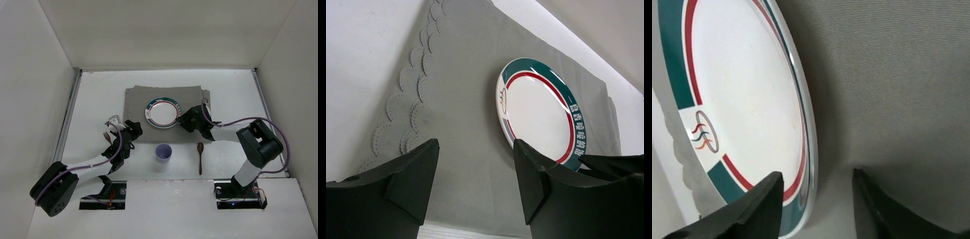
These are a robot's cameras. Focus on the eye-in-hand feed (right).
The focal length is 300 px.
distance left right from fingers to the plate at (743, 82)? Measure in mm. Left by 51 mm.
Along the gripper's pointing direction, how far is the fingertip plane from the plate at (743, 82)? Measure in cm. ~7.7 cm.
